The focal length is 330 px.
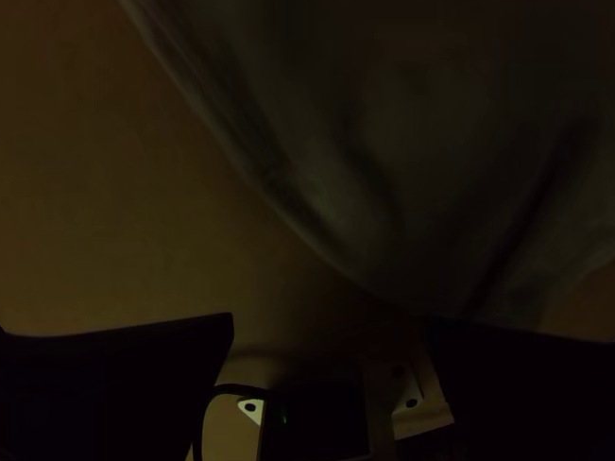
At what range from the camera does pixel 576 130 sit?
10.3cm

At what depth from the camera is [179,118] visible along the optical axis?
0.374 feet

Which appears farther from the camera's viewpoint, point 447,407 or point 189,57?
point 447,407

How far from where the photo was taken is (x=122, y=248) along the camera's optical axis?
0.14 meters

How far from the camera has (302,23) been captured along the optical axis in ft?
0.31

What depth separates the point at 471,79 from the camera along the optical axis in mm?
101

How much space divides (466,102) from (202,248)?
12.4 centimetres

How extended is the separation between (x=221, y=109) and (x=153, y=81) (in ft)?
0.10

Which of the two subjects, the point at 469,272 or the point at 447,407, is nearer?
the point at 469,272

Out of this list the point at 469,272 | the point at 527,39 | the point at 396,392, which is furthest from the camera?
the point at 396,392

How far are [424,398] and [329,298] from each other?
0.11 meters

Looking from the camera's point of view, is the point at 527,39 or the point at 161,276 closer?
the point at 527,39

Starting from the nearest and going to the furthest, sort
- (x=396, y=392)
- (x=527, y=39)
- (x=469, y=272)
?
(x=527, y=39) → (x=469, y=272) → (x=396, y=392)

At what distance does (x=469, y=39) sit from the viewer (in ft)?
0.31

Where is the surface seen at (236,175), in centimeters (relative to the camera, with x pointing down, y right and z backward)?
(-2.1, -2.8, -12.4)

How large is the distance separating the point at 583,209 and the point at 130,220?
0.21m

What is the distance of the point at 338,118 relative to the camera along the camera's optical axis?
0.11 meters

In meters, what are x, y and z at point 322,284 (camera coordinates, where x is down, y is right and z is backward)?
(0.024, 0.007, -0.144)

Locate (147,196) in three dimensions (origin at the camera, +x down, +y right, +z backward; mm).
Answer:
(-15, -69, -129)

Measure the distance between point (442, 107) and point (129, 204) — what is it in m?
0.14

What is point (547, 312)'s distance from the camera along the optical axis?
0.15m

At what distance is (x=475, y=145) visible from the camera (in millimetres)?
112

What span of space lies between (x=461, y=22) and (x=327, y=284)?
4.83 inches
